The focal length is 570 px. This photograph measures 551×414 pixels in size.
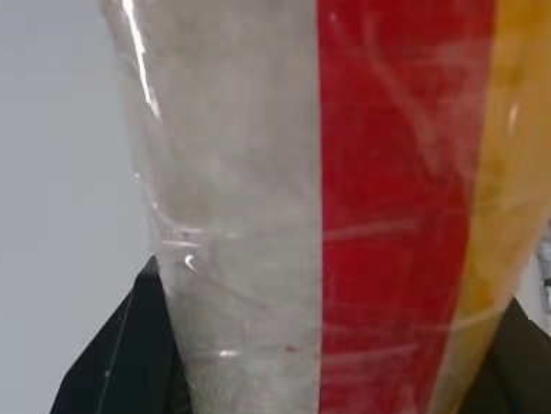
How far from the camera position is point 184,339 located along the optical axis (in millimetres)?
67

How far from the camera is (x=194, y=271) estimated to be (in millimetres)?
63

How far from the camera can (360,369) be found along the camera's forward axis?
6.4cm

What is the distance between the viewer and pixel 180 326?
67mm

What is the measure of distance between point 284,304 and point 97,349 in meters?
0.023

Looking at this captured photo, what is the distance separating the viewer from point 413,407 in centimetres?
6.7

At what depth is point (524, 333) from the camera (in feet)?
0.222

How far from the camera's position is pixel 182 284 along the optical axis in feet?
0.214

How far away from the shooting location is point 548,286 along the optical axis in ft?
1.489

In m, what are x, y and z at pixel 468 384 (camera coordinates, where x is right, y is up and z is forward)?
(0.023, -0.021, 0.068)

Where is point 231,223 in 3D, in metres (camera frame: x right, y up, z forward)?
(-0.005, -0.002, 0.060)

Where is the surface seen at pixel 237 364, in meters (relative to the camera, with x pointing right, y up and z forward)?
(-0.004, -0.018, 0.065)

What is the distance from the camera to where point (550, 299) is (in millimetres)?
451
